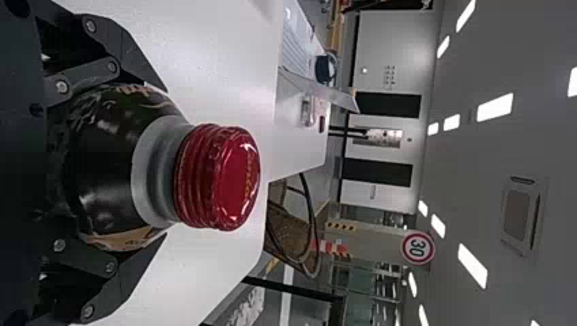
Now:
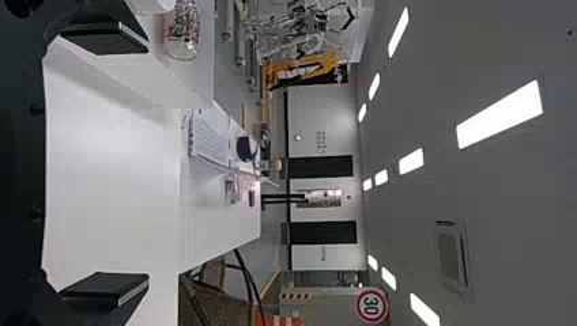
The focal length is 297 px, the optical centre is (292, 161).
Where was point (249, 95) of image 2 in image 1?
[321, 17]
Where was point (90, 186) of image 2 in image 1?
[207, 67]
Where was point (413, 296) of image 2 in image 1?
[461, 247]
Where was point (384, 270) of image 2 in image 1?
[434, 218]
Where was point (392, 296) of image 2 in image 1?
[438, 243]
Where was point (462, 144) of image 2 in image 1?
[572, 91]
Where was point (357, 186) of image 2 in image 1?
[420, 129]
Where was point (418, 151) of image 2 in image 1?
[507, 96]
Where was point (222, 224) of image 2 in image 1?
[295, 145]
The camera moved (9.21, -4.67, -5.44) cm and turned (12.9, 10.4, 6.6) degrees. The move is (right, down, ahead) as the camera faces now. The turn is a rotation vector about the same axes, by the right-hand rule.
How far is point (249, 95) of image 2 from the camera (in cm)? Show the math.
Same point in image 1: (321, 17)
Lens distortion: small
Without the rotation = (321, 17) rotated by (-12.9, -10.4, -6.6) degrees = (255, 93)
Parallax in x = 255 - 249 = 6 px, too small to triangulate
Depth ≈ 492.9 cm
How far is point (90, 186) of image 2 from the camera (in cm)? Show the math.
Same point in image 1: (207, 67)
Lens distortion: small
Without the rotation = (207, 67) rotated by (-12.9, -10.4, -6.6) degrees = (143, 146)
Parallax in x = 143 - 90 = 53 px
Pixels from centre = 143 - 292 = -149 px
Depth = (focal length * move right - pixels from centre * move ahead) / parallax = (297 * 9.21 - (-149) * (-5.44)) / 53 = (2735.37 - 810.56) / 53 = 1924.81 / 53 = 36.3 cm
